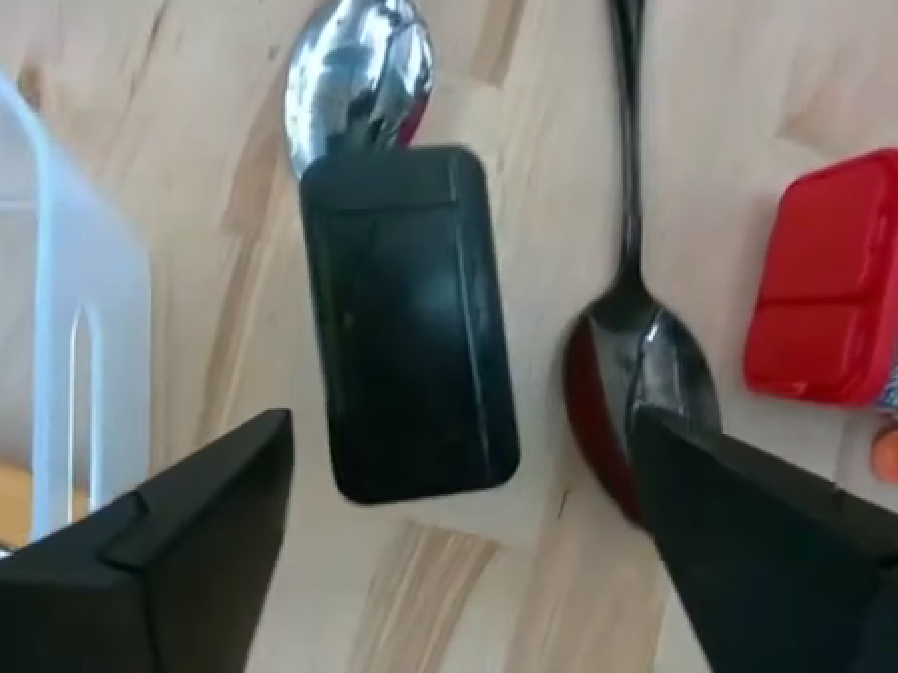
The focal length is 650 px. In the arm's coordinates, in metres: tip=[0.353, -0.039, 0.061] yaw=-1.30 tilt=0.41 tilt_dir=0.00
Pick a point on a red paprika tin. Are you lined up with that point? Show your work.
Red paprika tin: at (889, 325)
Going straight down, the gripper lands at: (465, 433)
Offset right in the picture: about 0.107 m
Offset up in the picture: about 0.019 m
Picture right, in the arm's axes = (cos(yaw), sin(yaw)) = (cos(-1.30), sin(-1.30)) = (0.267, -0.964)
Picture up, in the arm's axes = (-sin(yaw), cos(yaw)) = (0.964, 0.267)
Move = offset right * picture right + offset up * picture up = 0.107 * (0.267, -0.964) + 0.019 * (0.964, 0.267) = (0.047, -0.098) m
Target = tip + move = (0.353, -0.039) + (0.047, -0.098) = (0.400, -0.137) m
Length of the move = sqrt(0.047^2 + (-0.098)^2) = 0.109 m
Lined up (within 0.02 m)? 0.109 >= 0.02, so no
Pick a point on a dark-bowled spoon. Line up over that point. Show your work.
Dark-bowled spoon: at (638, 373)
Going straight down, the gripper lands at: (465, 433)
Offset right in the picture: about 0.057 m
Offset up in the picture: about 0.007 m
Picture right, in the arm's axes = (cos(yaw), sin(yaw)) = (cos(-1.30), sin(-1.30)) = (0.267, -0.964)
Picture up, in the arm's axes = (-sin(yaw), cos(yaw)) = (0.964, 0.267)
Move = offset right * picture right + offset up * picture up = 0.057 * (0.267, -0.964) + 0.007 * (0.964, 0.267) = (0.022, -0.053) m
Target = tip + move = (0.353, -0.039) + (0.022, -0.053) = (0.375, -0.092) m
Length of the move = sqrt(0.022^2 + (-0.053)^2) = 0.057 m
Already lined up (within 0.02 m)? 0.057 >= 0.02, so no
